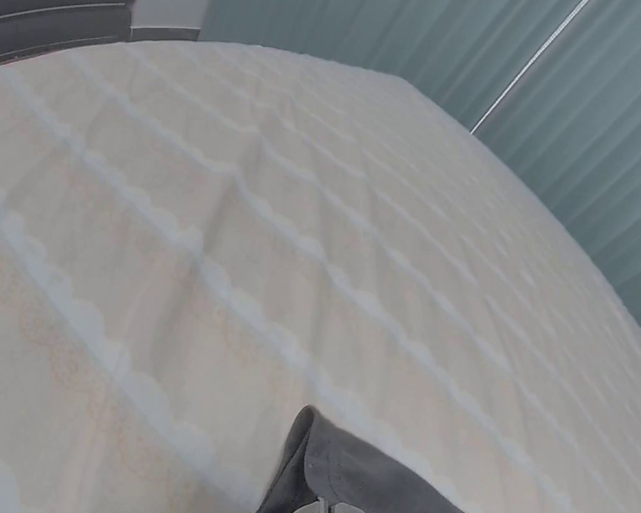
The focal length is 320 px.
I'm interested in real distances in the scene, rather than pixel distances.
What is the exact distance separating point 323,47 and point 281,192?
5.624ft

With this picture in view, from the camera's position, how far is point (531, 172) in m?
1.312

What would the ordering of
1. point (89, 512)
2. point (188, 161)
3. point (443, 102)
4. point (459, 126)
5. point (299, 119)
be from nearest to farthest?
point (89, 512) < point (188, 161) < point (299, 119) < point (459, 126) < point (443, 102)

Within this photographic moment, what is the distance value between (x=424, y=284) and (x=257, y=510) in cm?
23.3

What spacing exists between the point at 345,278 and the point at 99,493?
20.2cm

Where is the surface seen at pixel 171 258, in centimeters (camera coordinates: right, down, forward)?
(-8.8, -0.2, 18.5)

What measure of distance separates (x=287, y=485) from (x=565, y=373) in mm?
390

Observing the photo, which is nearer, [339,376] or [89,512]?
[89,512]

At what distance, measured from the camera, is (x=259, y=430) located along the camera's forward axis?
14.1 centimetres

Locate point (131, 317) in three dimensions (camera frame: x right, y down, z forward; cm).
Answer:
(-9.6, 2.7, 15.0)

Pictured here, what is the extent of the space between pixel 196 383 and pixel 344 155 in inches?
12.85

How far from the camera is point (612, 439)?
0.298m

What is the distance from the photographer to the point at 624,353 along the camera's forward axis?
0.561 metres

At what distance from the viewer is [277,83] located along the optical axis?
0.487 meters

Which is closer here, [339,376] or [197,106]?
[339,376]

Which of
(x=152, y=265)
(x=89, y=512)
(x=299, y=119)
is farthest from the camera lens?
(x=299, y=119)

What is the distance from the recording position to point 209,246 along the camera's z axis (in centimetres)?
20.5

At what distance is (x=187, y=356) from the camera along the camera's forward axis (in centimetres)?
15.0

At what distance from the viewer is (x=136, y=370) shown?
0.133 meters

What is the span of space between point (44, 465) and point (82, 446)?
19 millimetres

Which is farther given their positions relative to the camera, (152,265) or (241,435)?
(152,265)

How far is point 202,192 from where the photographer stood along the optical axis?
238mm

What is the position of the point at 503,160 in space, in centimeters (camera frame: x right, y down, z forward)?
(80.6, -46.7, 136.5)
